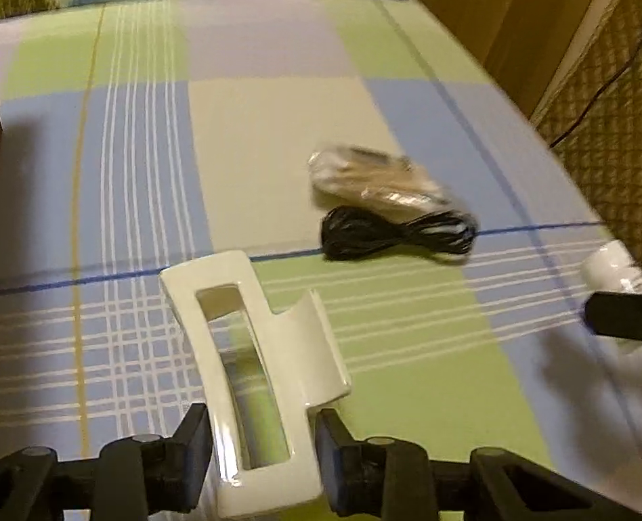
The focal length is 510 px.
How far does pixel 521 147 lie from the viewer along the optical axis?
409 mm

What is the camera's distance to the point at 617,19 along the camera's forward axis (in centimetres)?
66.7

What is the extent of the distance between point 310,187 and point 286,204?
2.3 centimetres

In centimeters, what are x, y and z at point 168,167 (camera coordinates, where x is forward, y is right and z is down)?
(30.6, -9.6, -6.0)

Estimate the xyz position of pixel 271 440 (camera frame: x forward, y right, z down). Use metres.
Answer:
(0.214, -0.021, 0.080)

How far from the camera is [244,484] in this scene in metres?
0.130

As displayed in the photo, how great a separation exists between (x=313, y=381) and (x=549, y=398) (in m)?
0.187

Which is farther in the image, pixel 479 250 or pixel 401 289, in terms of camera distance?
pixel 479 250

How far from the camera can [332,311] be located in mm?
267

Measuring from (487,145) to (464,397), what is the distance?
22.9 cm

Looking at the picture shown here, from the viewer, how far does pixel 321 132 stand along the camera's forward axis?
358mm

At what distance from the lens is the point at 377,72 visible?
42.8cm

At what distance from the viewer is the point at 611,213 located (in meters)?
0.756

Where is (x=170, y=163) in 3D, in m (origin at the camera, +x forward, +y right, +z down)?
(0.309, -0.095, -0.063)

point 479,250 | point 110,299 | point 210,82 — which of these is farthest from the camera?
point 210,82

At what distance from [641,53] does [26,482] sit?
0.903m

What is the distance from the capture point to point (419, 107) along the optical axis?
0.407m

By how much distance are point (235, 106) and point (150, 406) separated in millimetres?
230

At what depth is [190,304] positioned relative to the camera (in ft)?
0.503

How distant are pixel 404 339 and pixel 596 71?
736 mm

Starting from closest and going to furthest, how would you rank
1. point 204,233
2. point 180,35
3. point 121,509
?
point 121,509, point 204,233, point 180,35

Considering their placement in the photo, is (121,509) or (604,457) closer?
(121,509)

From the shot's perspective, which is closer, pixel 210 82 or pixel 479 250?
pixel 479 250
